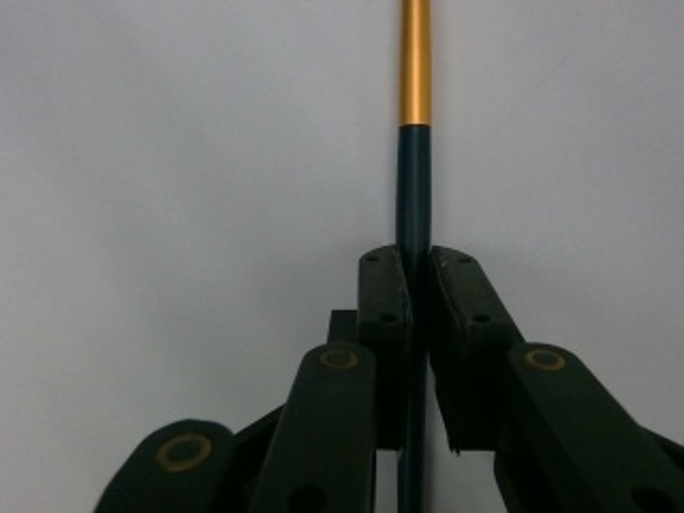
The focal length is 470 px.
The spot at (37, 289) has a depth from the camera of 117mm.
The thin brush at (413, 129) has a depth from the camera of 103mm.
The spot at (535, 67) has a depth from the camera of 106mm.
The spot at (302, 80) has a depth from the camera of 112mm.
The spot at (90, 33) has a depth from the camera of 117mm.
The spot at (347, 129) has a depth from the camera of 110mm.
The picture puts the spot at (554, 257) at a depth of 105mm.
